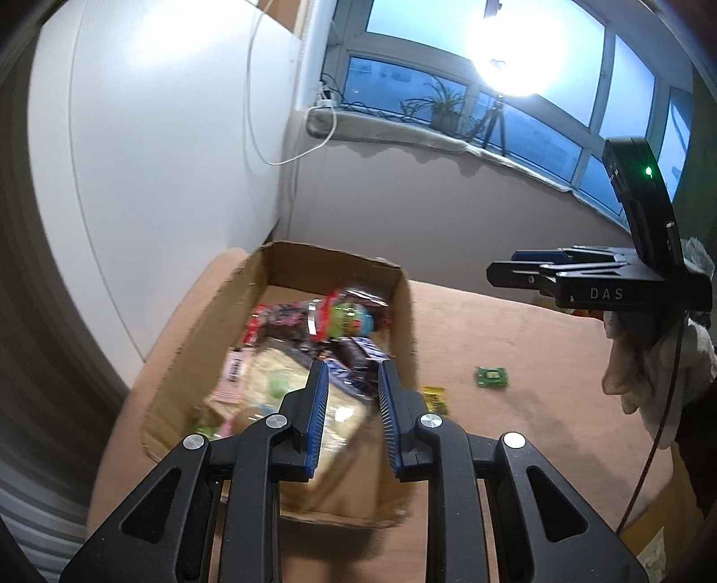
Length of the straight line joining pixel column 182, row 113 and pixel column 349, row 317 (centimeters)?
About 28.9 cm.

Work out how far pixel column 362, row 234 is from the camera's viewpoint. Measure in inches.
About 31.9 in.

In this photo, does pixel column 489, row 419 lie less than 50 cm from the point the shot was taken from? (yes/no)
Yes.

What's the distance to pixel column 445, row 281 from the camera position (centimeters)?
About 89.8 cm.

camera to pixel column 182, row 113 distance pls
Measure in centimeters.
About 20.0 cm.

